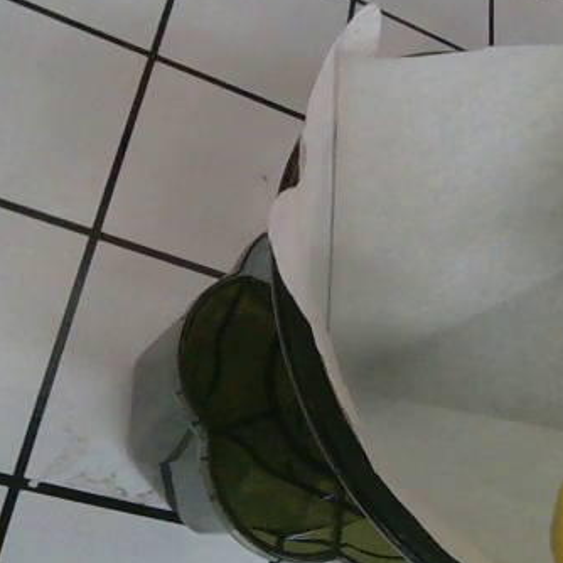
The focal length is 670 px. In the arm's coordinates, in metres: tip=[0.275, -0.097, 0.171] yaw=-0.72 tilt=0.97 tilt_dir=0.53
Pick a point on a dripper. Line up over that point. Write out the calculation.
Dripper: pixel (312, 400)
Spot straight below the gripper: (75, 544)
Offset right in the image ≈ 0.002 m
Offset up in the image ≈ 0.013 m
Image right, in the arm's axes = (cos(yaw), sin(yaw)) = (cos(-0.72), sin(-0.72)) = (0.752, -0.659)
Image up, in the arm's axes = (-sin(yaw), cos(yaw)) = (0.659, 0.752)
Move = offset right * image right + offset up * image up = 0.002 * (0.752, -0.659) + 0.013 * (0.659, 0.752) = (0.010, 0.008) m
Goal = tip + move = (0.275, -0.097) + (0.010, 0.008) = (0.285, -0.089) m
Distance to move = sqrt(0.010^2 + 0.008^2) = 0.013 m
Lined up to begin with (within 0.02 m)? 0.013 < 0.02, so yes
